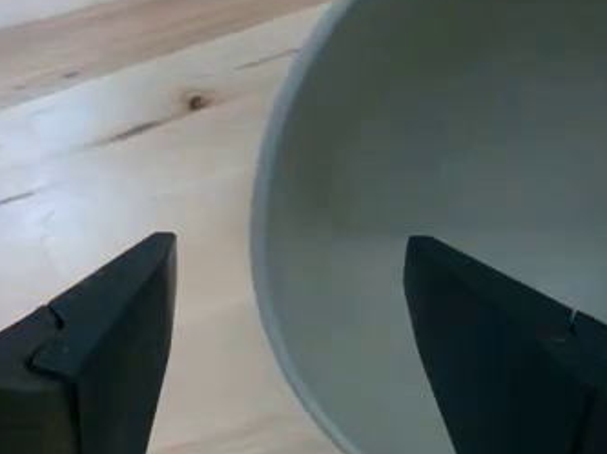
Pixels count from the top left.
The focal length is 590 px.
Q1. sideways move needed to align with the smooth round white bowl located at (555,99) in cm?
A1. 7.9cm right

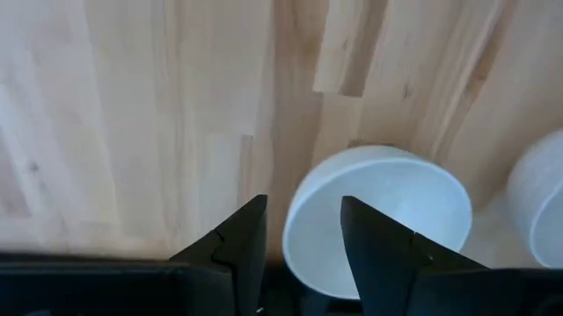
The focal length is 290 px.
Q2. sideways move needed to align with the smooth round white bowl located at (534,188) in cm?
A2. 19.4cm right

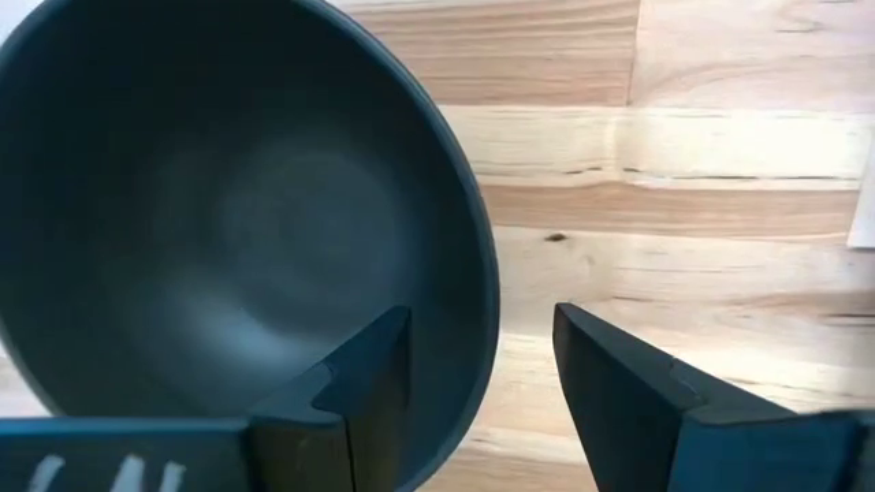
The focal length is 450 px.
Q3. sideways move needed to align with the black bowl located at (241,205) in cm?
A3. 9.0cm left

